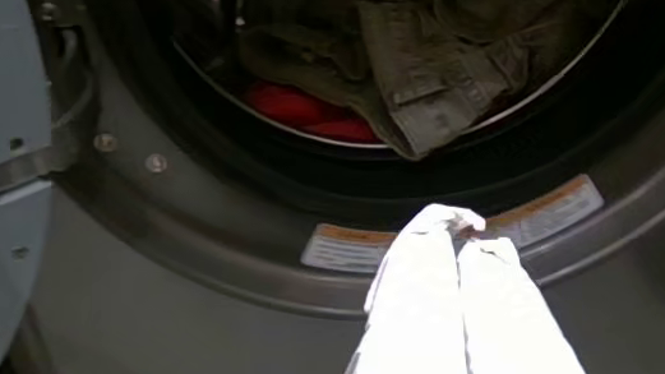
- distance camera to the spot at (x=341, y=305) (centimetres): 65
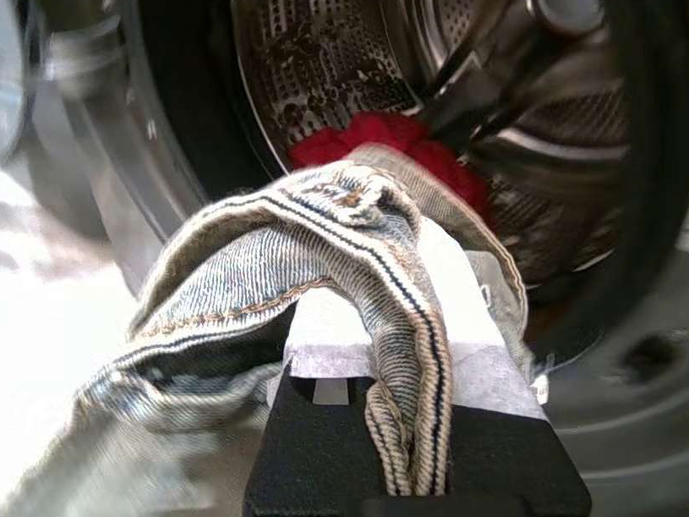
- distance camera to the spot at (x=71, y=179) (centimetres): 82
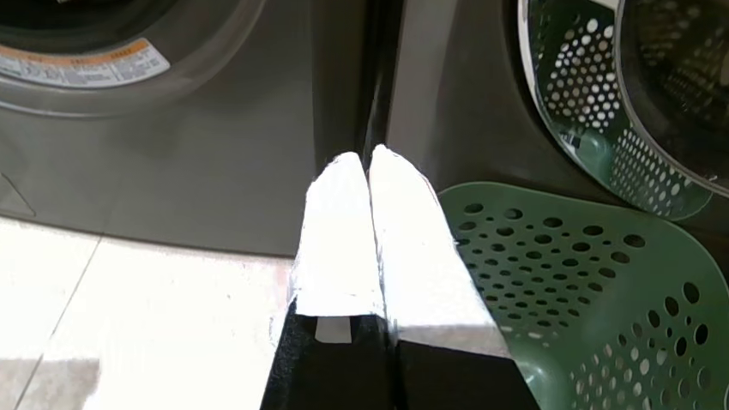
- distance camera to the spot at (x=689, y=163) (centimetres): 47
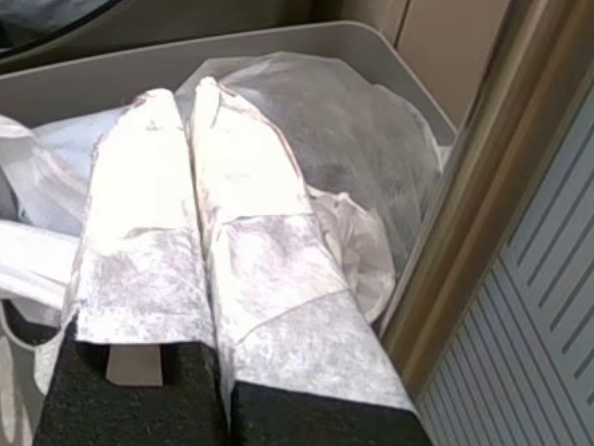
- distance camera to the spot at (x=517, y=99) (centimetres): 35
